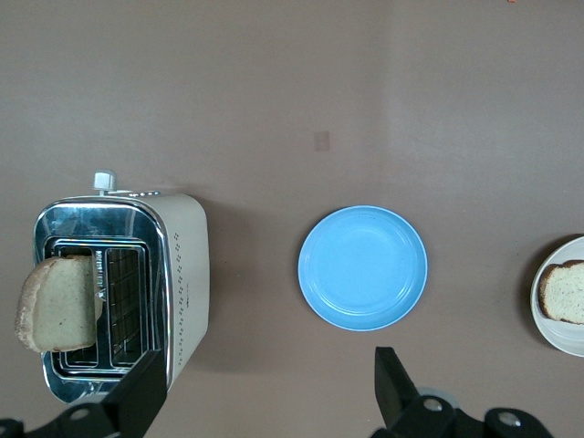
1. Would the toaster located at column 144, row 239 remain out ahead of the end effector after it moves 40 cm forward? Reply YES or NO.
NO
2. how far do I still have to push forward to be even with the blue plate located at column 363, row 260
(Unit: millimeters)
Estimated 395 mm.
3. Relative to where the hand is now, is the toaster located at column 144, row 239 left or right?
It's left for the toaster located at column 144, row 239.
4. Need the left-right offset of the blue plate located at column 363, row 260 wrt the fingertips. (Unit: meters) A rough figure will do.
Something like 0.12 m to the right.
